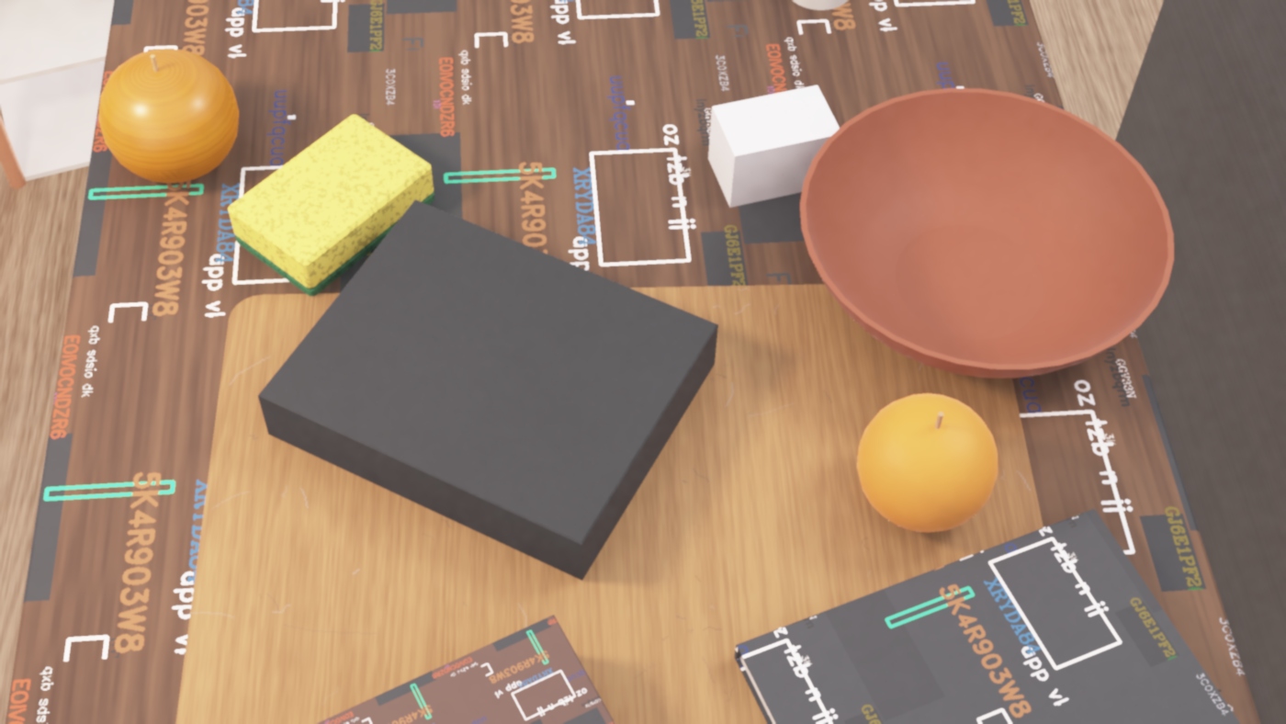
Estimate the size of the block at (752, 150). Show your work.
Real size ≈ 7.0 cm
Edge pixels: (709, 159), (833, 134)
Size in the image = sqrt((833 - 709)^2 + (159 - 134)^2) = 126 px
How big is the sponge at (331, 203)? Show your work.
Real size ≈ 9.7 cm
Edge pixels: (261, 260), (403, 146)
Size in the image = sqrt((403 - 261)^2 + (260 - 146)^2) = 182 px
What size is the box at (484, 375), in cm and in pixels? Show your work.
Real size ≈ 17.9 cm
Edge pixels: (331, 304), (657, 456)
Size in the image = sqrt((657 - 331)^2 + (456 - 304)^2) = 360 px
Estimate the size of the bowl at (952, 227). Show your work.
Real size ≈ 18.8 cm
Edge pixels: (800, 202), (1172, 264)
Size in the image = sqrt((1172 - 800)^2 + (264 - 202)^2) = 377 px
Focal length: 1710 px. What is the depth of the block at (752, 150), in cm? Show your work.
Distance = focal length * real size / size in the image = 1710 * 7.0 / 126 = 95.0 cm
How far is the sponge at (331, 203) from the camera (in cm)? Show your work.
Distance = focal length * real size / size in the image = 1710 * 9.7 / 182 = 91.1 cm
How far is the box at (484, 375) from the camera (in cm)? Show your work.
Distance = focal length * real size / size in the image = 1710 * 17.9 / 360 = 85.0 cm
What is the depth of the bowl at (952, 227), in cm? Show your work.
Distance = focal length * real size / size in the image = 1710 * 18.8 / 377 = 85.3 cm
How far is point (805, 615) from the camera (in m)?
0.787
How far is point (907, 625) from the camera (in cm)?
77.0
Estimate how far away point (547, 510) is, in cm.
77.7
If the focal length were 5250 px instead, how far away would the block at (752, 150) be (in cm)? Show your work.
Distance = focal length * real size / size in the image = 5250 * 7.0 / 126 = 291.7 cm
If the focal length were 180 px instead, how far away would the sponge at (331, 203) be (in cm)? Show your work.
Distance = focal length * real size / size in the image = 180 * 9.7 / 182 = 9.6 cm
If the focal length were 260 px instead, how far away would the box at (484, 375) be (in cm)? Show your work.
Distance = focal length * real size / size in the image = 260 * 17.9 / 360 = 12.9 cm
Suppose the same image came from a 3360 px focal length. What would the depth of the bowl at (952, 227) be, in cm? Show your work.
Distance = focal length * real size / size in the image = 3360 * 18.8 / 377 = 167.6 cm
